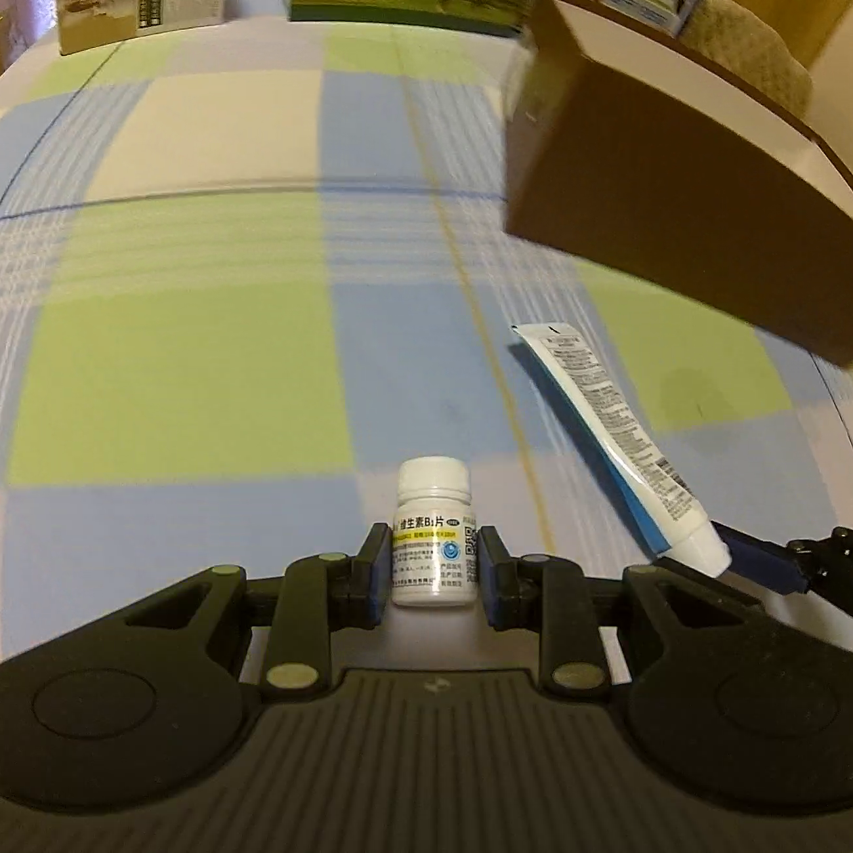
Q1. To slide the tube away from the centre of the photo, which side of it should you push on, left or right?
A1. left

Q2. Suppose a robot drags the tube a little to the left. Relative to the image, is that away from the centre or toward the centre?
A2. toward the centre

